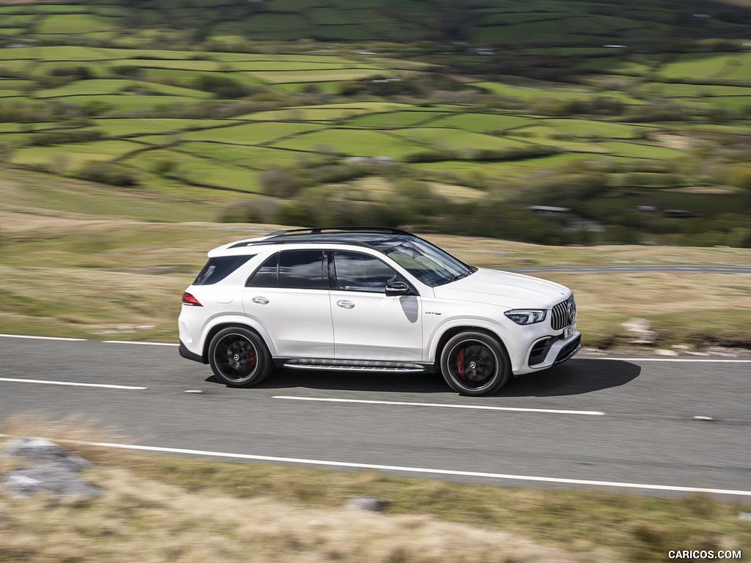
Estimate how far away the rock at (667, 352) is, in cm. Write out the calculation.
Endpoints: (654, 351), (677, 353)
Physical span ≈ 30.9 cm
Span in the image = sqrt((677 - 654)^2 + (353 - 351)^2) = 23 px
Focal length ≈ 800 px
Distance = focal length * physical span / span in the image = 800 * 30.9 / 23 = 1074.8 cm
